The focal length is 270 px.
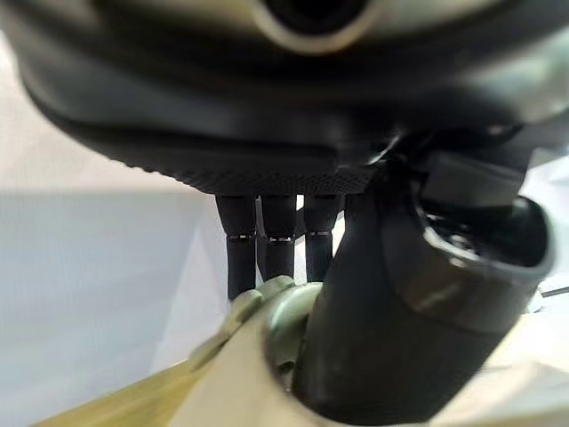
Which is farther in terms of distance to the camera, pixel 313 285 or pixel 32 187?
pixel 32 187

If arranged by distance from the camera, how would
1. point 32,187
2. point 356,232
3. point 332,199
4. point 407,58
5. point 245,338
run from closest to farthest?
1. point 407,58
2. point 356,232
3. point 245,338
4. point 332,199
5. point 32,187

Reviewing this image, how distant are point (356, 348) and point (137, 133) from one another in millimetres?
72

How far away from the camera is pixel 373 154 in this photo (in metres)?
0.063

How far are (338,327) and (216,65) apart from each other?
66 millimetres

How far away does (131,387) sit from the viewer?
187 mm

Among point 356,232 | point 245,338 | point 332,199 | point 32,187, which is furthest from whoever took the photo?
point 32,187

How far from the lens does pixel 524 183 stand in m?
0.058

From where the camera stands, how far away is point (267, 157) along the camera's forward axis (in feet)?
0.205

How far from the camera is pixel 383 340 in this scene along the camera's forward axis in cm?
6.4

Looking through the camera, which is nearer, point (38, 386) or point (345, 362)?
point (345, 362)

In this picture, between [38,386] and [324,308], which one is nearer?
[324,308]

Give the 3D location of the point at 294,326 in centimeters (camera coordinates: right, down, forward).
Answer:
(-0.1, 3.8, 10.1)

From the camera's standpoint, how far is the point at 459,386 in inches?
2.53

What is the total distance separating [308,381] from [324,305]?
0.079 ft

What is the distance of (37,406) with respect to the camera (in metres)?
0.166

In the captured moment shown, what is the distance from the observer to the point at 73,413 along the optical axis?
169mm

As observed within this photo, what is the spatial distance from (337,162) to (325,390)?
0.063m

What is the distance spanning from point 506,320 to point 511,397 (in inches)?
1.09

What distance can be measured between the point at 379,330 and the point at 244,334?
2.02 inches

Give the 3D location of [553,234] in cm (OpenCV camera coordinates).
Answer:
(5.5, 0.2, 5.7)

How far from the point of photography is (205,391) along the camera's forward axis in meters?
0.085

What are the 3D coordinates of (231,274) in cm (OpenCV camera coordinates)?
(-3.6, 2.7, 15.0)
